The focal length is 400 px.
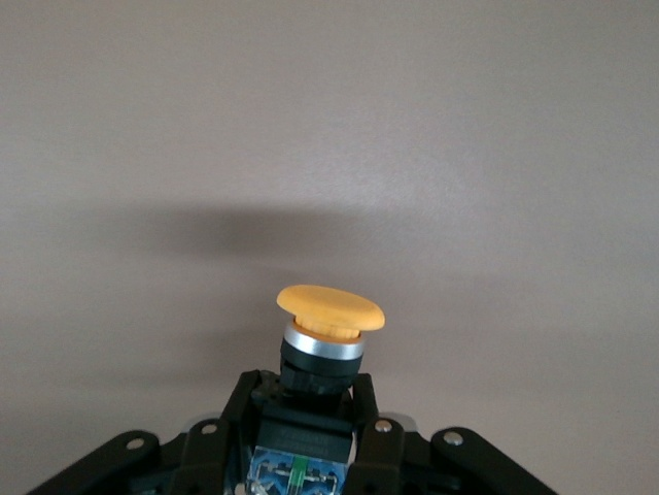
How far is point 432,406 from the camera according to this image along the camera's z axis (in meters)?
0.258

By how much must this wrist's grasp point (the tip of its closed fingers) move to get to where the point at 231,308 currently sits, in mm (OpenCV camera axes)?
(-52, -22, 85)

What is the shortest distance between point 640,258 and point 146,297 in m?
0.314

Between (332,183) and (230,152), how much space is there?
0.064 meters

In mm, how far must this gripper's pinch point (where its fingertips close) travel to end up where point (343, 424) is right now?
33

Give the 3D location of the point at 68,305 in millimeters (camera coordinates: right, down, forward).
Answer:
(-164, 35, 246)

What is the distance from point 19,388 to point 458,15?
356mm

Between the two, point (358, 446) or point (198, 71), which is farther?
point (198, 71)

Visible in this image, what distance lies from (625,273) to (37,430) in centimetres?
39.0

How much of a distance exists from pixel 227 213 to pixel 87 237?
0.087 meters

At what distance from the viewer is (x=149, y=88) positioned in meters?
0.235

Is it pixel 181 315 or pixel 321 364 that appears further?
pixel 181 315

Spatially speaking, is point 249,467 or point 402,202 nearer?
point 249,467

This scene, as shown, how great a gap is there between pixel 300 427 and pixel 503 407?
0.181 m

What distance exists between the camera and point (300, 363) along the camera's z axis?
5.37 inches

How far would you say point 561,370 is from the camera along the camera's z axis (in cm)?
25.8

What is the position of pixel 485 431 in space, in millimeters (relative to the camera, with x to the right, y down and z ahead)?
(101, 120, 261)

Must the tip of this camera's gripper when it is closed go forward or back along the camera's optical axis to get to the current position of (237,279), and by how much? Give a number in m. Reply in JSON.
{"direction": "forward", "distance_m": 0.083}

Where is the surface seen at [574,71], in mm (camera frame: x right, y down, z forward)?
(148, -108, 241)

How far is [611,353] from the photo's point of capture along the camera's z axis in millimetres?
258

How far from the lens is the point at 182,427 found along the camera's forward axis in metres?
0.253

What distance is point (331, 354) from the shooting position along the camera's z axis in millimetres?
134

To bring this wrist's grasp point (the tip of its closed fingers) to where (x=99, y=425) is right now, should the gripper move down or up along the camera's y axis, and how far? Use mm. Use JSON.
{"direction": "down", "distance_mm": 53}

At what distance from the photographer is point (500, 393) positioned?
0.849 ft

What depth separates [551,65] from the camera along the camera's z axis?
0.788 feet
